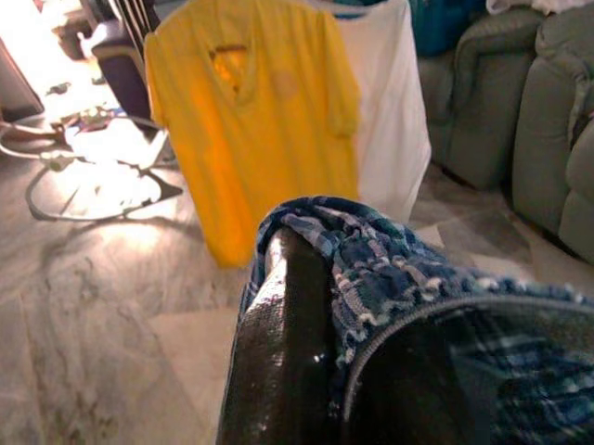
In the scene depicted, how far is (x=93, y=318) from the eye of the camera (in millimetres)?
1104

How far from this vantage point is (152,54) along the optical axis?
0.736 metres

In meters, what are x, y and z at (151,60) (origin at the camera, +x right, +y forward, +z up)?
(-0.293, 0.743, 0.321)

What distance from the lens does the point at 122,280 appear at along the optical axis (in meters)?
1.208

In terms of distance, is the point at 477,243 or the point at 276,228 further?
the point at 477,243

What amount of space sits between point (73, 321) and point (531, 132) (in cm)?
137.8

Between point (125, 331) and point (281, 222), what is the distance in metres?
1.115

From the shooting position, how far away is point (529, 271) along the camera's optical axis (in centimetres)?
99.7

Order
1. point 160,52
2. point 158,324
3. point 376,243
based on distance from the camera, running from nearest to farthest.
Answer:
point 376,243 → point 160,52 → point 158,324

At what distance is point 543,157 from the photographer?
95.6 centimetres

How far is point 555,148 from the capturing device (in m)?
0.913

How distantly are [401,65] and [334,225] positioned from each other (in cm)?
66.8

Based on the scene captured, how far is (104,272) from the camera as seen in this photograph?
125.2 centimetres

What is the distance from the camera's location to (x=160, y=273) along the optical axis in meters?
1.203

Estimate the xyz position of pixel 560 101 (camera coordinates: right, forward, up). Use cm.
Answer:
(60.2, 86.6, 28.0)

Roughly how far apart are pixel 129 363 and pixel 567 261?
118.3 cm

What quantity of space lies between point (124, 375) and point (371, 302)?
3.479 ft

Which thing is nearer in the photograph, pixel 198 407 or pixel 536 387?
pixel 536 387

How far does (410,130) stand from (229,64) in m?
0.365

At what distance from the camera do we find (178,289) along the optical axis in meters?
1.139

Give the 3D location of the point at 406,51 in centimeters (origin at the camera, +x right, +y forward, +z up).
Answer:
(19.0, 66.5, 30.3)

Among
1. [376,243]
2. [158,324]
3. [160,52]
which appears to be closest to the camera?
[376,243]

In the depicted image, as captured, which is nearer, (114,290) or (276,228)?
(276,228)
